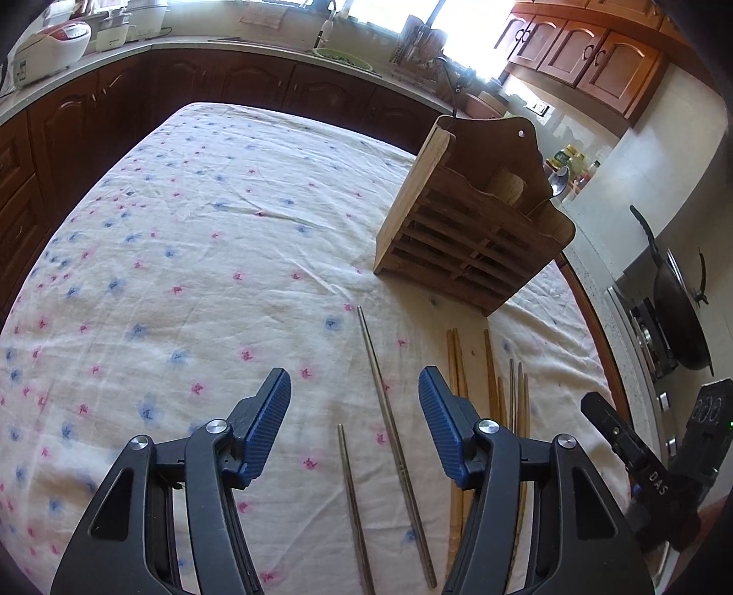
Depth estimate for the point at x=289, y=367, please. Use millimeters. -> 175 mm
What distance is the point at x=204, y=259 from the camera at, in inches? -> 7.6 in
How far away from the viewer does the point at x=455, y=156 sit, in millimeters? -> 211 mm
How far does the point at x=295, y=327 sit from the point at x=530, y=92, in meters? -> 1.997 m
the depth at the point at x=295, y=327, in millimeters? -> 193 mm
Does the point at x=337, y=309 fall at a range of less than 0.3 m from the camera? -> Yes
